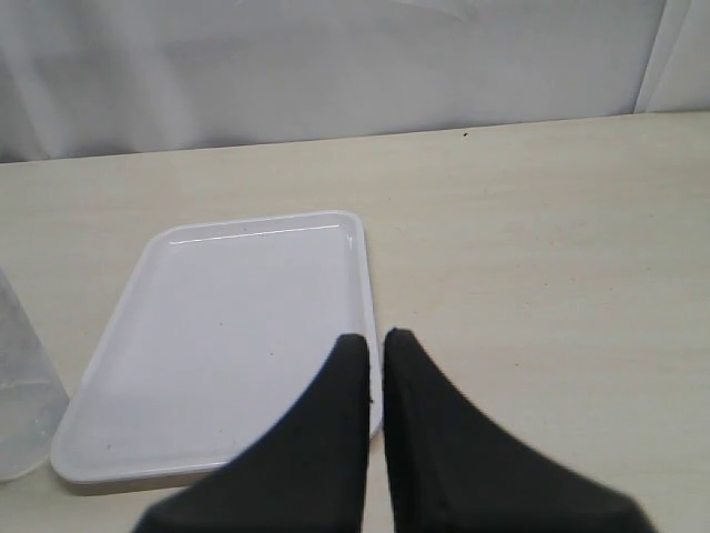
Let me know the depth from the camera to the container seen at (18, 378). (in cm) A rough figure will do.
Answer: about 33 cm
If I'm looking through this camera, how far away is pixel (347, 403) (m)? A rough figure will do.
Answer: about 0.08 m
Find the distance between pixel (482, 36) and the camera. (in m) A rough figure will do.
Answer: about 0.60 m
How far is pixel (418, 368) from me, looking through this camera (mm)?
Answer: about 96 mm
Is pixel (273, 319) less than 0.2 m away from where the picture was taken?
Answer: no
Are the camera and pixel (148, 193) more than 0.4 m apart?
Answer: yes
